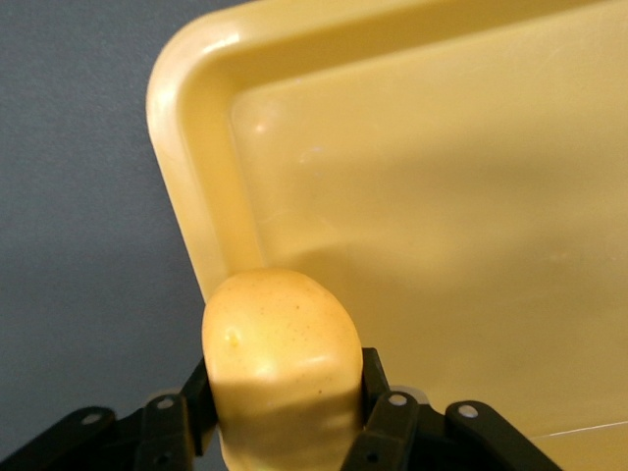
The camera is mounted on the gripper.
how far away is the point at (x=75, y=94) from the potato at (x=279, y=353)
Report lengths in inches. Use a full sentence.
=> The Euclidean distance from the potato at (x=279, y=353) to the point at (x=75, y=94) measures 5.9 inches.
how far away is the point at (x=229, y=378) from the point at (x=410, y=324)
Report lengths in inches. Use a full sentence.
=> The Euclidean distance from the point at (x=410, y=324) to the point at (x=229, y=378) measures 4.1 inches.
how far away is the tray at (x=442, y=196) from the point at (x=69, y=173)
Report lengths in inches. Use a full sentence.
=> The Euclidean distance from the point at (x=69, y=173) to the tray at (x=442, y=196) measures 7.0 inches.
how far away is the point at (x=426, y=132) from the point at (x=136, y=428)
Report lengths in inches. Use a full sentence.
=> The Euclidean distance from the point at (x=136, y=428) to the point at (x=426, y=132) measures 6.2 inches.
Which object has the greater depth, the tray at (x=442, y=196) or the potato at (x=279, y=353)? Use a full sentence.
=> Seen from the camera, of the tray at (x=442, y=196) and the potato at (x=279, y=353) the further one is the tray.
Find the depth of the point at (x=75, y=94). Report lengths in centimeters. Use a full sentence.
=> Seen from the camera, the point at (x=75, y=94) lies at a depth of 17.2 centimeters.
